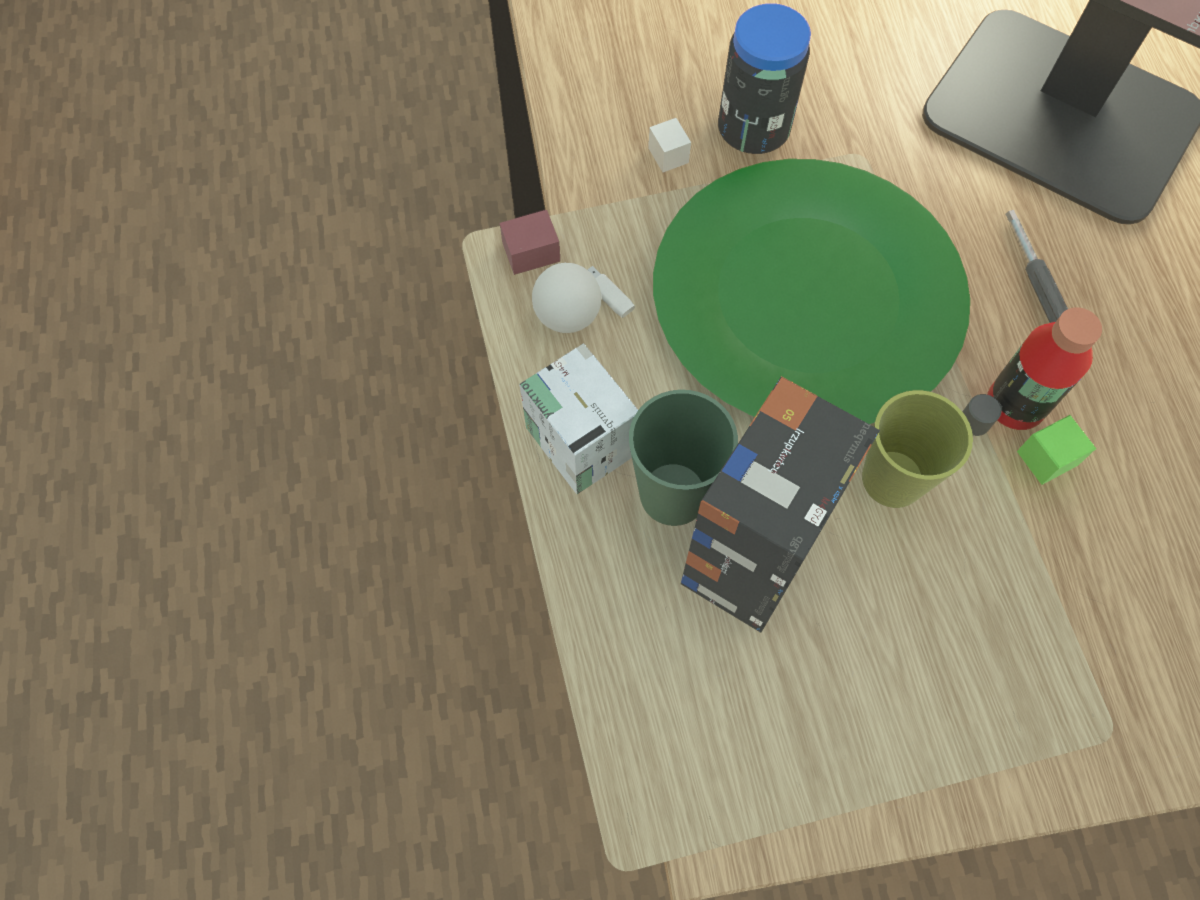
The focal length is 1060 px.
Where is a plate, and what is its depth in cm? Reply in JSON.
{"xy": [810, 287], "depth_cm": 89.6}
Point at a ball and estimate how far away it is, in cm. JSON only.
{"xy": [566, 297], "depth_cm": 83.5}
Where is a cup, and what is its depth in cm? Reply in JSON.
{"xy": [679, 452], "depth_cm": 81.5}
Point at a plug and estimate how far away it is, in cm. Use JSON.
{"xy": [612, 294], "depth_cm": 88.9}
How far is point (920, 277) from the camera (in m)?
0.894
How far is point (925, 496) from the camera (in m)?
0.826
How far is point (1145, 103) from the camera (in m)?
0.969
